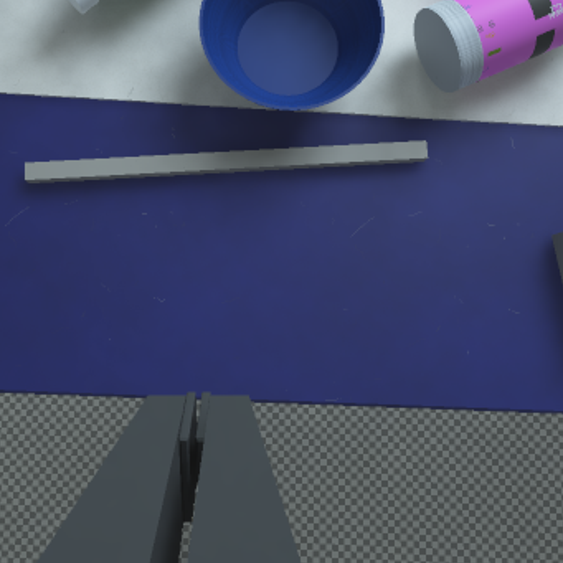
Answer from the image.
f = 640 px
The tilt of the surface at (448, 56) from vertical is 0 deg.
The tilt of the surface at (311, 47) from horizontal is 0 deg.
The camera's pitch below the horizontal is 84 deg.
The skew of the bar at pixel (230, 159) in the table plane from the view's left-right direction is 4 deg.
